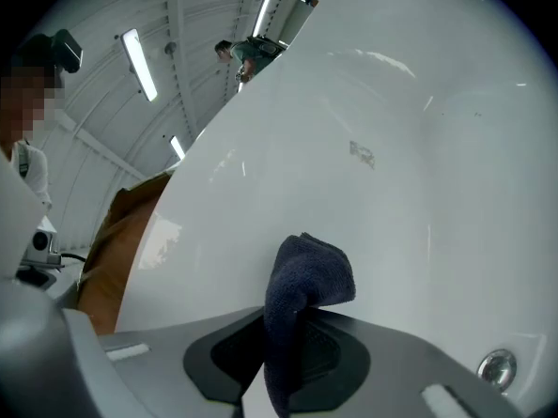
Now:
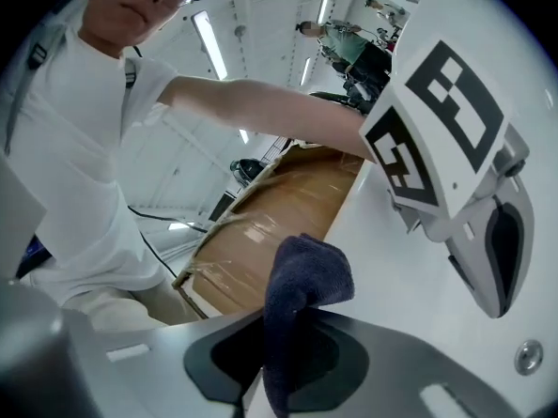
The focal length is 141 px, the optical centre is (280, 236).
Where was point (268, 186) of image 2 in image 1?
[106, 238]
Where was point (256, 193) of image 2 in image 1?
[99, 247]
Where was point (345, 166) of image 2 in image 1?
hidden
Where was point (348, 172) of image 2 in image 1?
hidden
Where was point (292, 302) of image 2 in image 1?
on the gripper
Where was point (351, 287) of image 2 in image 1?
on the gripper
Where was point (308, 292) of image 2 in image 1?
on the gripper
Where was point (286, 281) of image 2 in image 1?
on the gripper
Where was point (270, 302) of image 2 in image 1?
on the gripper
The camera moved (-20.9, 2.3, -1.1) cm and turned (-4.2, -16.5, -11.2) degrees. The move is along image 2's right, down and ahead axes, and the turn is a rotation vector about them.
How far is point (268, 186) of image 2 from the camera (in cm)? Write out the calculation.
In image 1: (106, 238)
Lens distortion: too large to triangulate
Depth ~ 22.5 cm
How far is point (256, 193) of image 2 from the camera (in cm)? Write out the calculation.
In image 1: (99, 247)
Lens distortion: too large to triangulate
Depth ~ 22.2 cm
